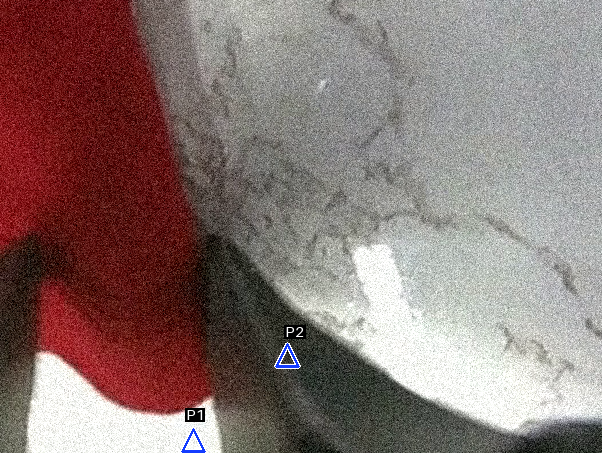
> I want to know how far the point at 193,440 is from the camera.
Around 18.7 cm
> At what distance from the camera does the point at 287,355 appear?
Around 9.8 cm
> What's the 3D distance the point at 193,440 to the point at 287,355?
Around 9.7 cm
